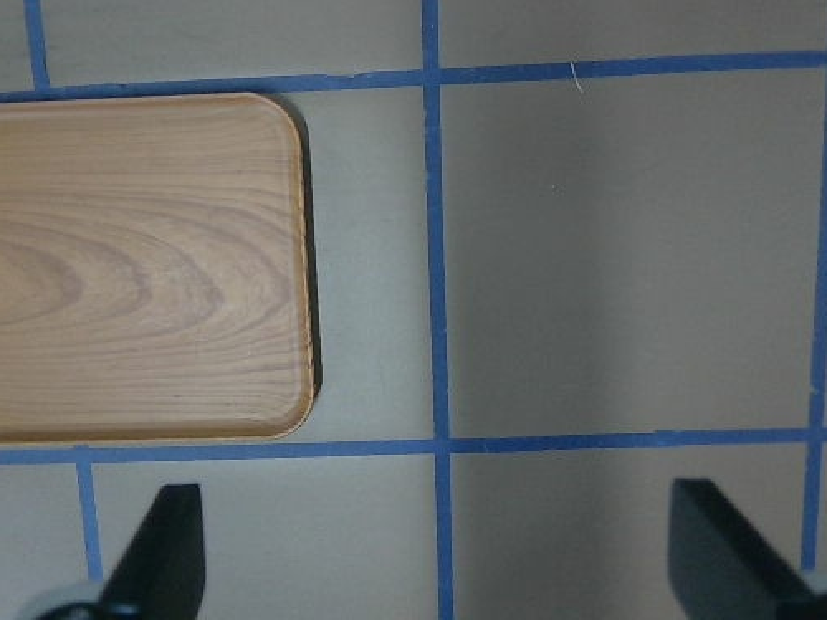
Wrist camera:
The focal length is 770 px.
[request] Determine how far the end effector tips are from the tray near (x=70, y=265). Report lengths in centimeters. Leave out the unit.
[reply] 39.8
